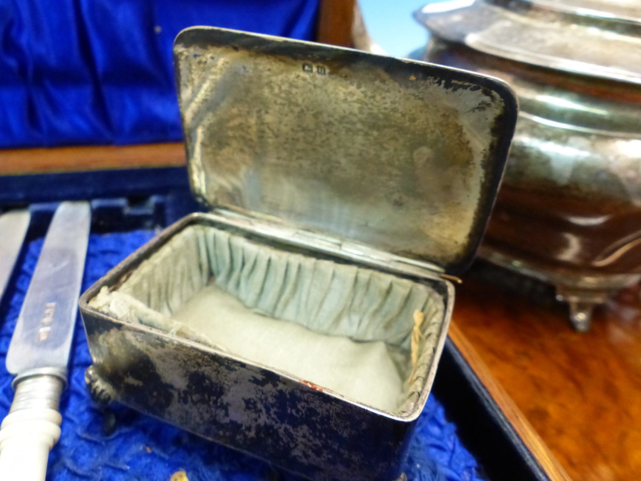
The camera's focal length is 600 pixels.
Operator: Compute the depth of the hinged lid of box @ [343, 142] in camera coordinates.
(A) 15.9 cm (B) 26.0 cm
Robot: (A) 15.9 cm
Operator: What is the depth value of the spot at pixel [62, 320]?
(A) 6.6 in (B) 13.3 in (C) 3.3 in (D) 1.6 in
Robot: (A) 6.6 in
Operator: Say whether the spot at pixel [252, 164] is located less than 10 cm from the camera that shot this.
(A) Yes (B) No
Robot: (B) No
